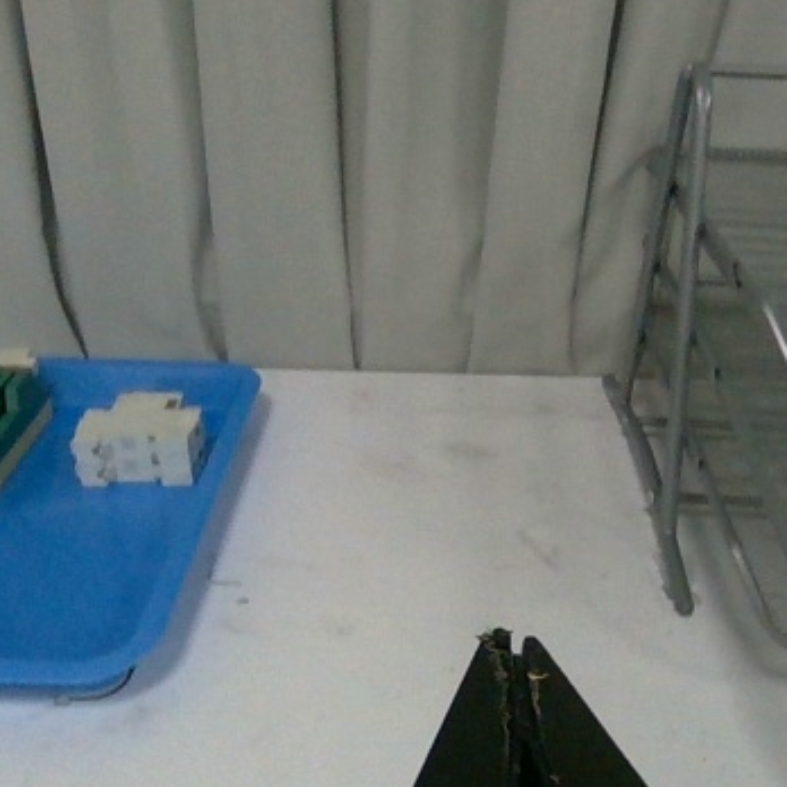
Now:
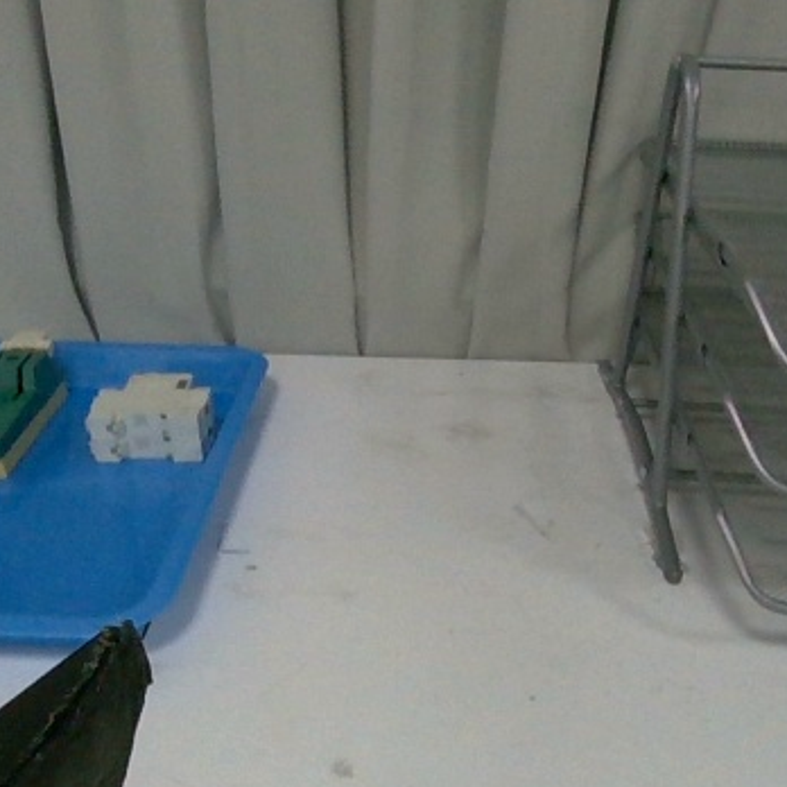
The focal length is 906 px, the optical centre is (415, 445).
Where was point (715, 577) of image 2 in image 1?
[728, 609]
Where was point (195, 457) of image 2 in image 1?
[185, 481]
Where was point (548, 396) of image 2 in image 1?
[551, 413]
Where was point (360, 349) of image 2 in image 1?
[356, 363]
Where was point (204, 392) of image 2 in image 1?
[195, 412]
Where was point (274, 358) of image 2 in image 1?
[268, 373]
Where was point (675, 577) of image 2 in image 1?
[686, 610]
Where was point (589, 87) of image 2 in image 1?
[593, 94]
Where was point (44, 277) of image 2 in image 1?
[28, 290]
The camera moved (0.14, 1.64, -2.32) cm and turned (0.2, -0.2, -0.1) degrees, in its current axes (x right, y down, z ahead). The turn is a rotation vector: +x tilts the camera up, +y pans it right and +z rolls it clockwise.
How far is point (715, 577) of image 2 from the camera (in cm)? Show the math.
Match in image 1: (728, 609)
Lens distortion: small
With the camera's turn undone = (728, 609) rotated by (-0.2, 0.2, 0.1) degrees = (731, 613)
Shift in y = 613 − 577 = 36 px
Pixels from centre = 613 − 445 = 168 px
Depth = (focal length × move down − pixels from centre × move ahead) ÷ shift = (906 × 1.64 − 168 × (-2.32)) ÷ 36 = (1485.84 − (-389.76)) ÷ 36 = 1875.6 ÷ 36 = 52.1 cm
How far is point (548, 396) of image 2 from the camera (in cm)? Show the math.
Match in image 1: (551, 413)
Lens distortion: small
With the camera's turn undone = (551, 413) rotated by (-0.2, 0.2, 0.1) degrees = (554, 416)
Shift in y = 416 − 396 = 20 px
Pixels from centre = 416 − 445 = -29 px
Depth = (focal length × move down − pixels from centre × move ahead) ÷ shift = (906 × 1.64 − (-29) × (-2.32)) ÷ 20 = (1485.84 − 67.28) ÷ 20 = 1418.56 ÷ 20 = 70.9 cm
